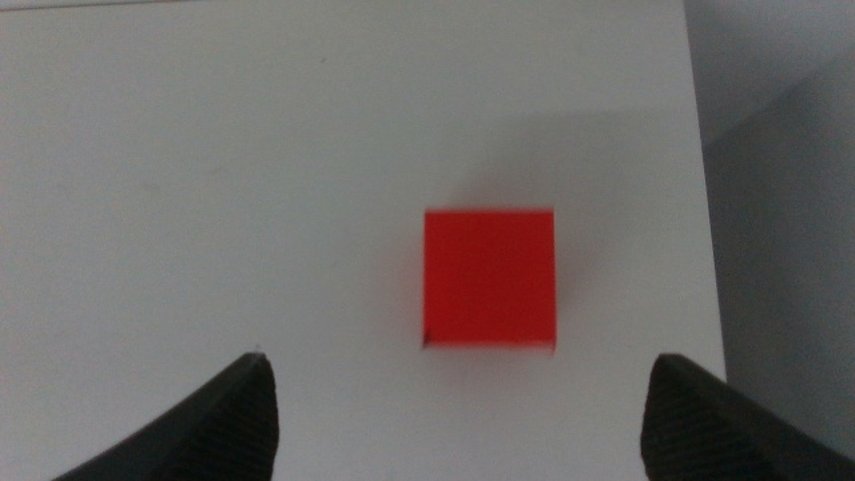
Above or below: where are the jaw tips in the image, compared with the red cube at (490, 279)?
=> below
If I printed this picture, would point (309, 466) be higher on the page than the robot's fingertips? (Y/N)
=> N
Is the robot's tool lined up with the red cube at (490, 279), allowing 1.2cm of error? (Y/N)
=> N
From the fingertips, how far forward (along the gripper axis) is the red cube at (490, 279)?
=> 10.8cm
